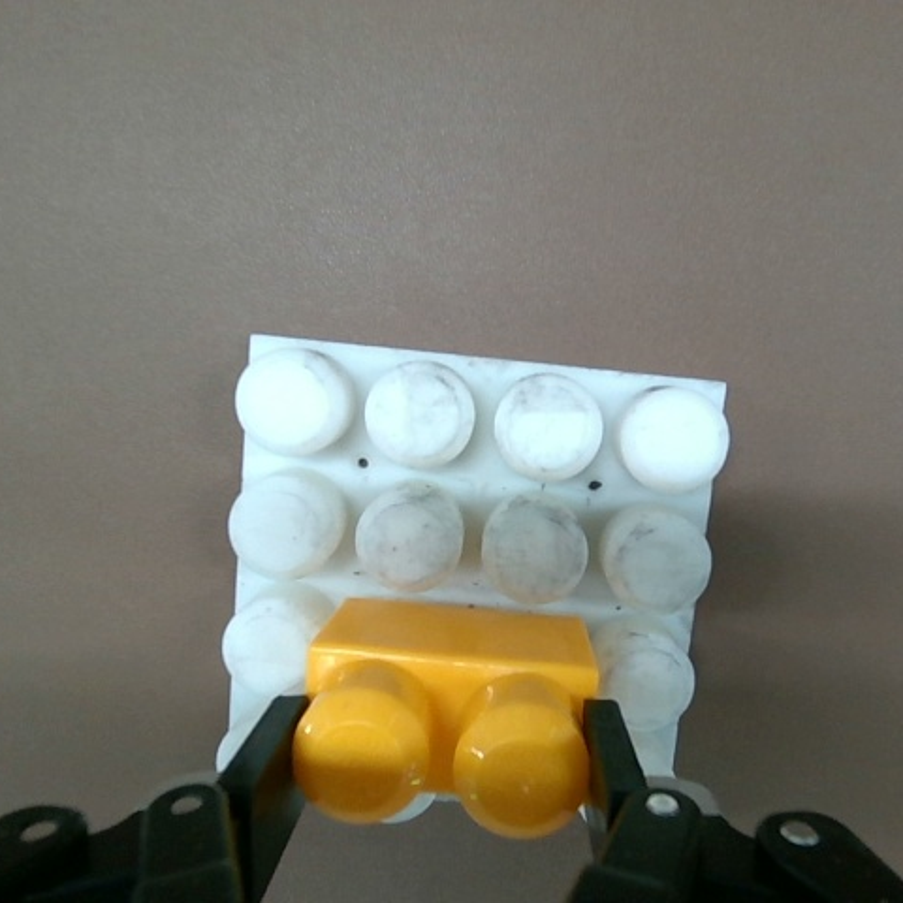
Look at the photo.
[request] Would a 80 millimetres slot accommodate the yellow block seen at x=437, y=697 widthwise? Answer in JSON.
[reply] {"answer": true}
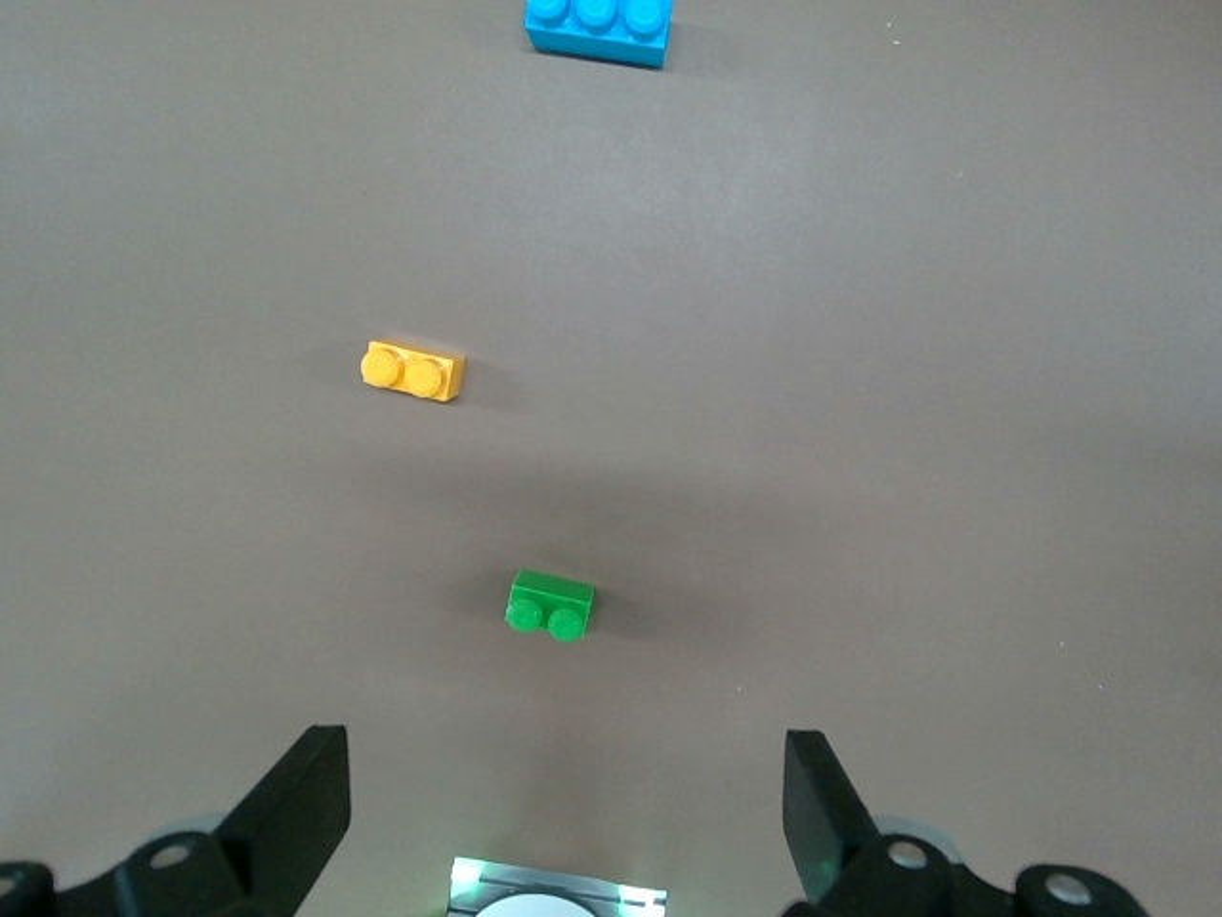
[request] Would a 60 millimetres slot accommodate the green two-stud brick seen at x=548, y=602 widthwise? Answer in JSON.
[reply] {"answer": true}
